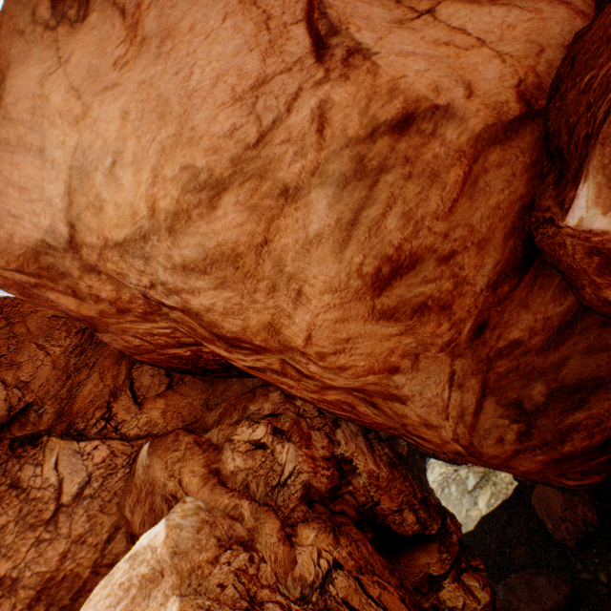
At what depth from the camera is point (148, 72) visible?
6383 millimetres

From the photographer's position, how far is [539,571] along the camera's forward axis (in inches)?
801

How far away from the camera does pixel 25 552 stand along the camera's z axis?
11.0 meters

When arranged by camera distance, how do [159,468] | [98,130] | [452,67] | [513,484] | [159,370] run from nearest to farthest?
[452,67], [98,130], [159,468], [159,370], [513,484]

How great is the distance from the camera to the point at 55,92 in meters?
6.65

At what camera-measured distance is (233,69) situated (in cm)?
618

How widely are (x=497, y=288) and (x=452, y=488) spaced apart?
3407cm

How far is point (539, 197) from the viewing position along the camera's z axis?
588 centimetres

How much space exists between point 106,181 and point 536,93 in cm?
889

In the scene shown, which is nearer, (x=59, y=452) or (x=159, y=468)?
(x=159, y=468)

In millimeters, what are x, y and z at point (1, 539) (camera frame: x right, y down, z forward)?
(-11143, 8589, 11195)

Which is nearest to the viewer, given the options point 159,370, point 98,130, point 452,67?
point 452,67

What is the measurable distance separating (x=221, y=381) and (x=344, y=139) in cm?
1508

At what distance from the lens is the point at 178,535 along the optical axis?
904cm

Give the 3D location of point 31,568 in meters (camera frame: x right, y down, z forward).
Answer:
(-9.69, 9.32, 10.83)

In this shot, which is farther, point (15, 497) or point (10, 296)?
point (10, 296)

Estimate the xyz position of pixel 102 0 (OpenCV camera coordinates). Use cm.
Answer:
(-456, -686, 687)

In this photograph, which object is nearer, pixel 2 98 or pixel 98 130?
pixel 98 130

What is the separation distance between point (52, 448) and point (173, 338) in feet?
24.9

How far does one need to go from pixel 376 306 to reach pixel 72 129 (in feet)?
25.2

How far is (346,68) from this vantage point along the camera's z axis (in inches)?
239

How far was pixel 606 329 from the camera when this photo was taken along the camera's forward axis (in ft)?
21.3

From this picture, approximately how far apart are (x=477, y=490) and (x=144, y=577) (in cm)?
3105
